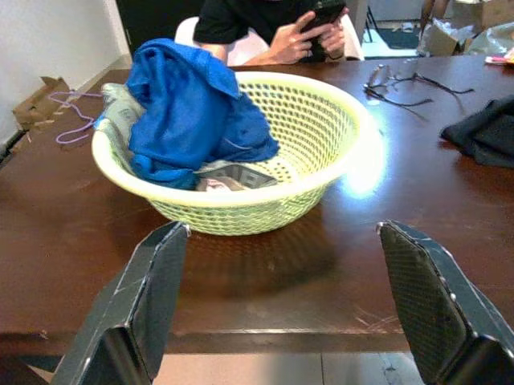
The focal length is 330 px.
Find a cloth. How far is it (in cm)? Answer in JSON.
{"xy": [197, 120], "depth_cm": 38.5}
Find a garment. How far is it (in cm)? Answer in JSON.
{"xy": [226, 20], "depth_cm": 92.0}
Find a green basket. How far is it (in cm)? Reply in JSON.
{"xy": [318, 122], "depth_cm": 42.8}
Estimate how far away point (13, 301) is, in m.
0.288
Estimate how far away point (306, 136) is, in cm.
44.5
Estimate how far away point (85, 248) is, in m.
0.333
